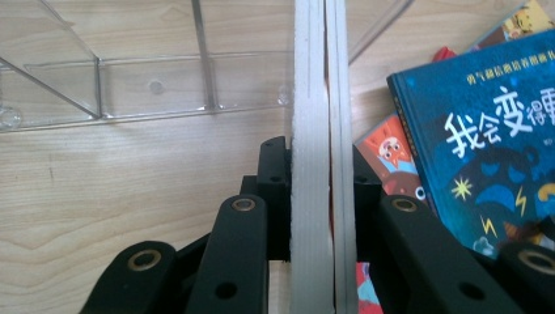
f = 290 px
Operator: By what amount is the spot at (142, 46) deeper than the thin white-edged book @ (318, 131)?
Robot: Approx. 14.3 cm
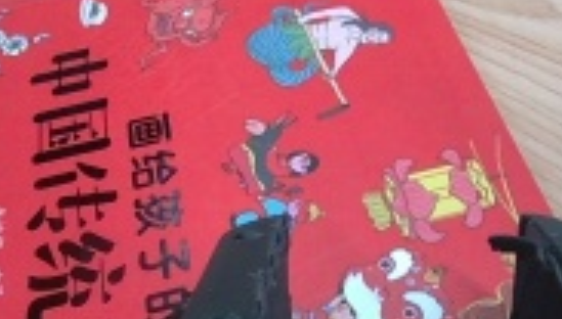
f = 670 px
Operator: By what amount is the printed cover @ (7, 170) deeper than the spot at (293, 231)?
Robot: Approx. 2.1 cm
